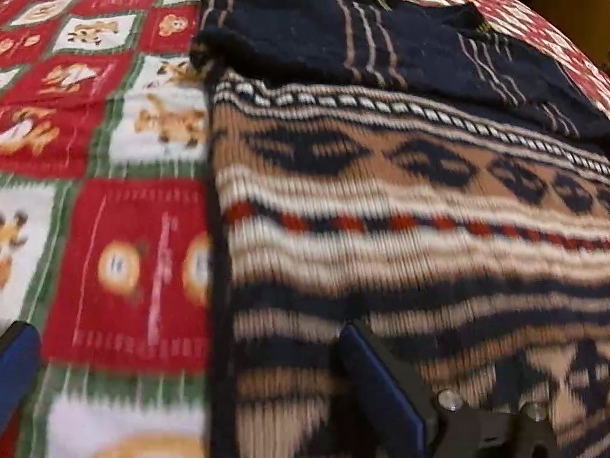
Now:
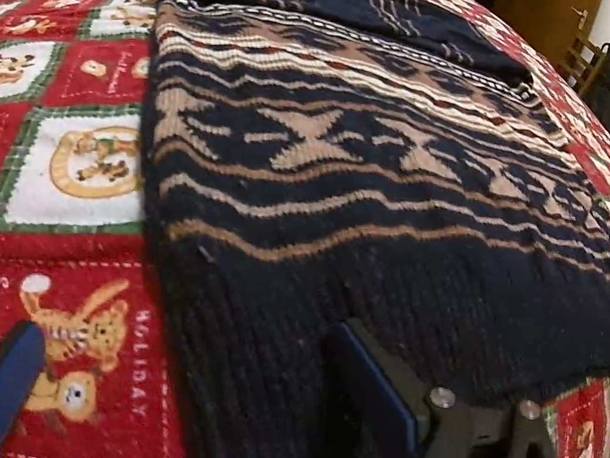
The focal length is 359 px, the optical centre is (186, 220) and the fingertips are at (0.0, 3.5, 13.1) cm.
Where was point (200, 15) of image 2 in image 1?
[278, 122]
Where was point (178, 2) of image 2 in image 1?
[239, 92]
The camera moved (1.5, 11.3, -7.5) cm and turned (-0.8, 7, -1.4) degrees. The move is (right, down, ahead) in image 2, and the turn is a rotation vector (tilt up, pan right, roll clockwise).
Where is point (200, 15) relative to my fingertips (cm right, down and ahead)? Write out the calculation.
In image 1: (278, 122)
Lens distortion: too large to triangulate
Depth ≈ 25.5 cm
Right of the camera ≈ 1.1 cm
Down from the camera ≈ -16.4 cm
Offset = (right, down, depth) − fingertips = (1.1, -16.4, 25.5) − (0.0, 3.5, 13.1) = (1.1, -19.9, 12.4) cm
Between the fingers? no
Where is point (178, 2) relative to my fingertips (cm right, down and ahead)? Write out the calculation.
In image 1: (239, 92)
Lens distortion: too large to triangulate
Depth ≈ 26.8 cm
Right of the camera ≈ -0.8 cm
Down from the camera ≈ -18.7 cm
Offset = (right, down, depth) − fingertips = (-0.8, -18.7, 26.8) − (0.0, 3.5, 13.1) = (-0.8, -22.2, 13.7) cm
Between the fingers? no
